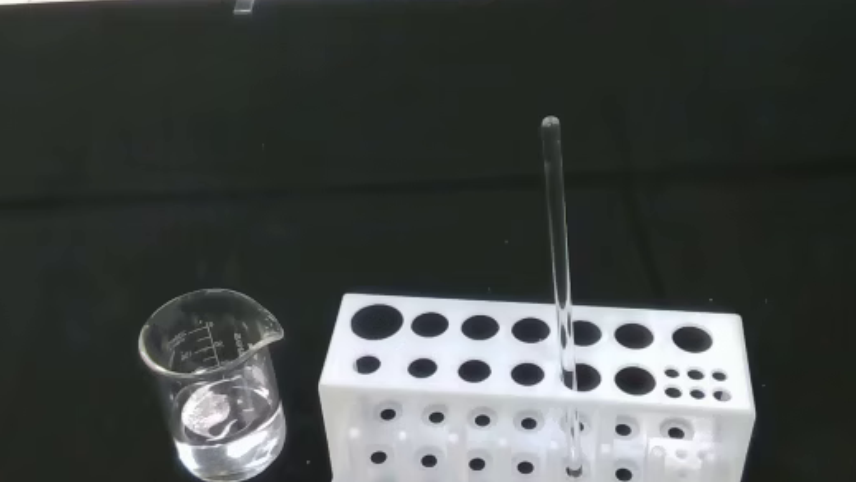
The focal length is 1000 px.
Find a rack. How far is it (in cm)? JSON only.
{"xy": [535, 438], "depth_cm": 52.8}
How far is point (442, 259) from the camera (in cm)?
73.6
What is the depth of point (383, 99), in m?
0.897
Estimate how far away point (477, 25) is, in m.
0.994
